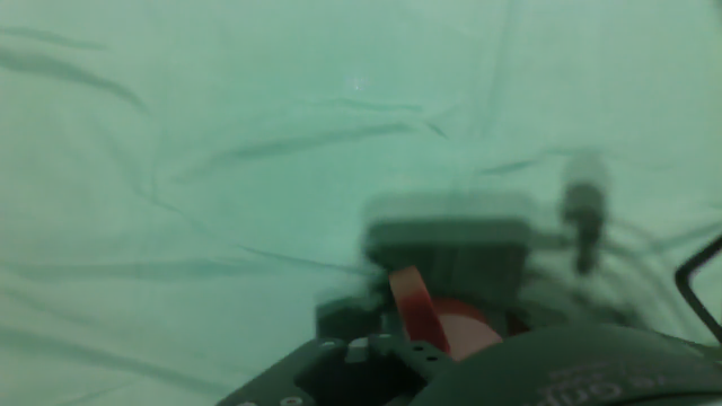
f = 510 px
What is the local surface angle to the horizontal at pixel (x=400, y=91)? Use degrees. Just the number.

0

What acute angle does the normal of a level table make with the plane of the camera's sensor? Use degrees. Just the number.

83

